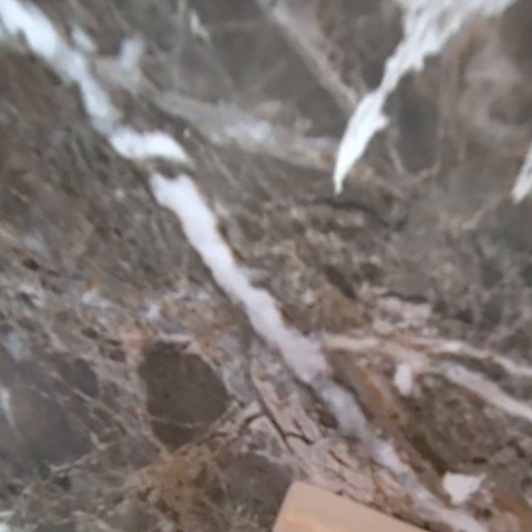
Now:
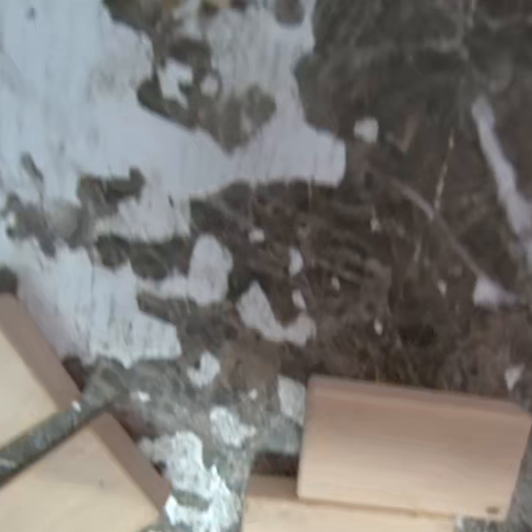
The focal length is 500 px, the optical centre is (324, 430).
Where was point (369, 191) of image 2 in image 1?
out of view
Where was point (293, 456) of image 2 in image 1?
out of view
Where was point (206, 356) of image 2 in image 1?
out of view
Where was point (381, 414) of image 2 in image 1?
out of view
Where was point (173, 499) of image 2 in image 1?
out of view
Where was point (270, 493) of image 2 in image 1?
out of view
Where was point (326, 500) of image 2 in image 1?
out of view
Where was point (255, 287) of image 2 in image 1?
out of view
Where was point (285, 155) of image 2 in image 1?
out of view
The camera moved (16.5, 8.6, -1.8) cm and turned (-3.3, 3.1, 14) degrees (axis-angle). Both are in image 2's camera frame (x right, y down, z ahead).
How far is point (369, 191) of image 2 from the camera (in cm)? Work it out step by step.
Same point in image 1: out of view, so can't triangulate
Depth by eye ≈ 12.5 cm
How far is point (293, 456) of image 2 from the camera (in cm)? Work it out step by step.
Same point in image 1: out of view, so can't triangulate
Depth by eye ≈ 14.9 cm
